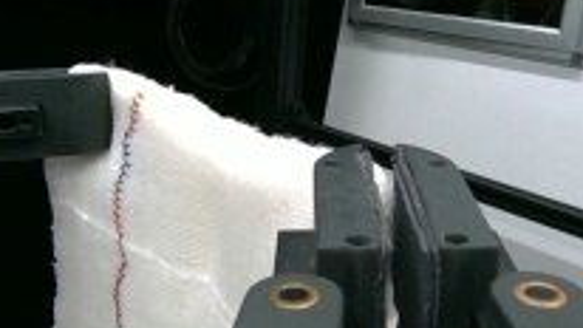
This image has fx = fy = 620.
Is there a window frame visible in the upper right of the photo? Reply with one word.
Yes
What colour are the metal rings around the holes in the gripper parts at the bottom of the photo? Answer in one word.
Gold
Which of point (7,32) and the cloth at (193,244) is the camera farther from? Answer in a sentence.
Measured from the camera, the farther of point (7,32) and the cloth at (193,244) is point (7,32).
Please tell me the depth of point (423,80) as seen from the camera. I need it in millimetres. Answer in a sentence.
From the viewpoint of this photo, point (423,80) is 1485 mm away.
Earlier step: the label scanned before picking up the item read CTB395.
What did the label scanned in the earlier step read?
CTB395
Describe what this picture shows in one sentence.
A dark gripper with two jaws is at the edge of a white cloth with a coloured stitched line, while another dark gripper part touches the cloth's upper left corner.
